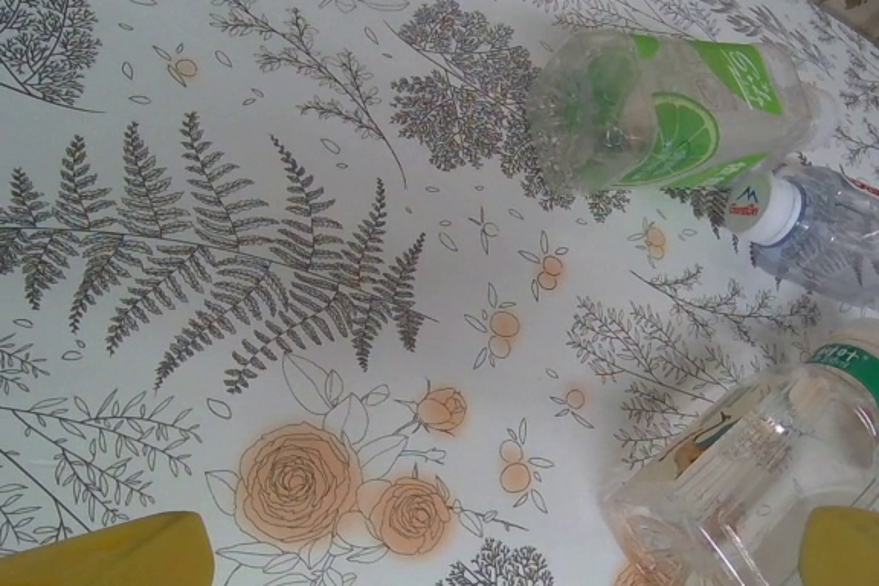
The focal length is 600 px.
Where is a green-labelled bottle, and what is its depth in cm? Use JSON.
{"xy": [672, 106], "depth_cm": 23.3}
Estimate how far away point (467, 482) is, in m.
0.222
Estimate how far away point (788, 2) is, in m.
0.387
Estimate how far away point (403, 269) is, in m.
0.235
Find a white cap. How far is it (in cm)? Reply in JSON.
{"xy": [777, 211], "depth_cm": 26.8}
